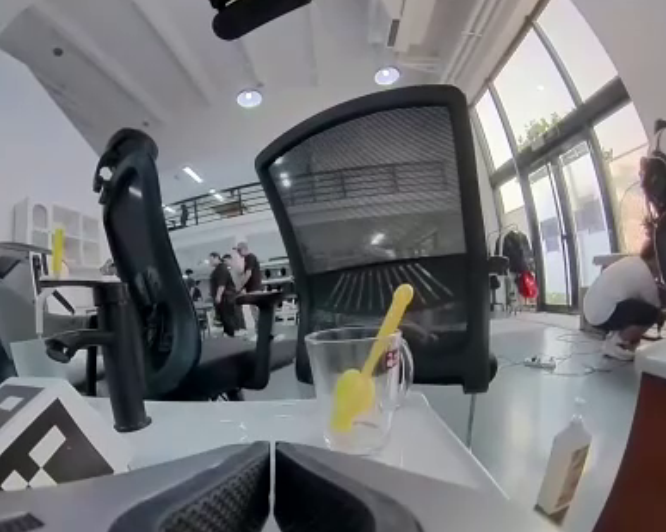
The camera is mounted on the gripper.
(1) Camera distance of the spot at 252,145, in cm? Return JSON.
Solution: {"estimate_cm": 566.3}
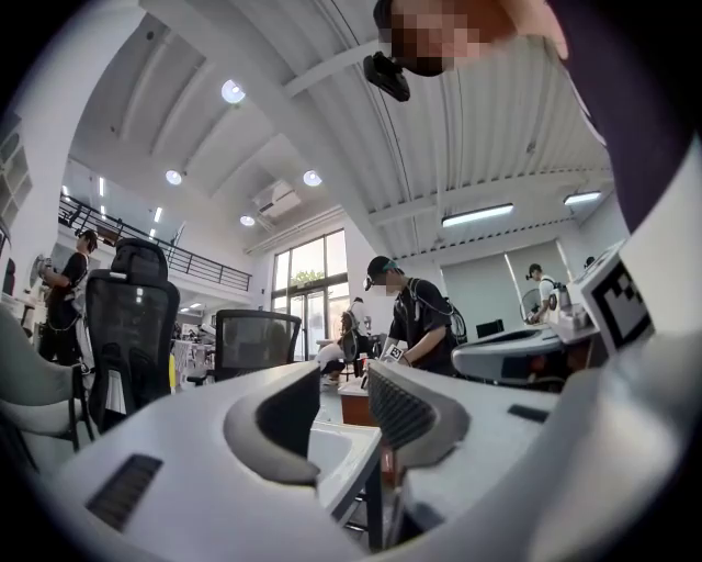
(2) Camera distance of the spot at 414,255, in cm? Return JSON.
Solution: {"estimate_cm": 385.6}
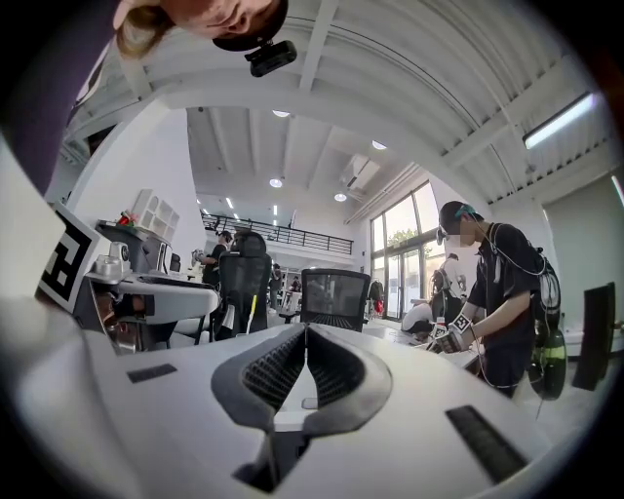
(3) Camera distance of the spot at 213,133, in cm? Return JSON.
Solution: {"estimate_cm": 363.9}
